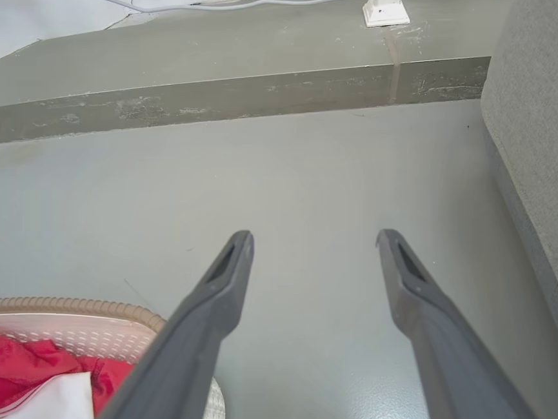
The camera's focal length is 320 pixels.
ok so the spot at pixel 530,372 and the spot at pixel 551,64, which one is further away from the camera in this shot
the spot at pixel 530,372
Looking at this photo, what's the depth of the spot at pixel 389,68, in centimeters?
roughly 46.5cm
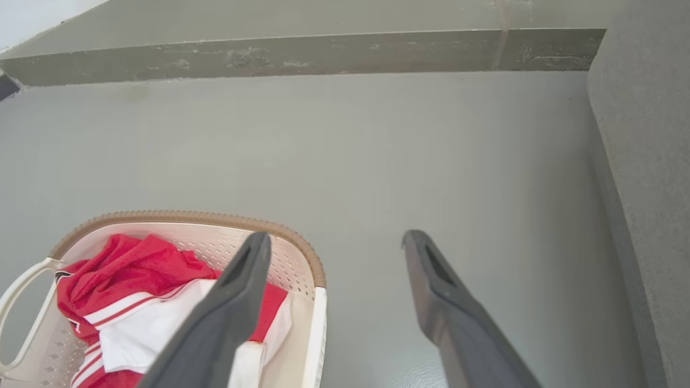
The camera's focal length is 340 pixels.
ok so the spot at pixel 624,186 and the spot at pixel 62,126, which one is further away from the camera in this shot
the spot at pixel 62,126
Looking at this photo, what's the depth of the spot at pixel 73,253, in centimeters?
roughly 31.8cm
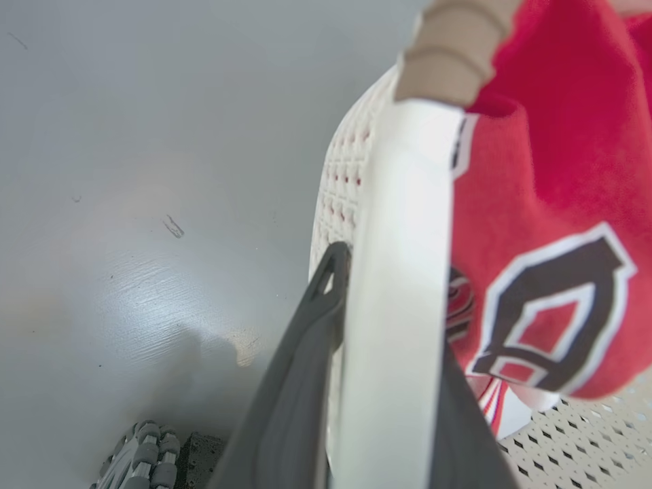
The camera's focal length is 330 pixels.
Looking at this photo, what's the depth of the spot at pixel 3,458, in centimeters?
roughly 34.7cm
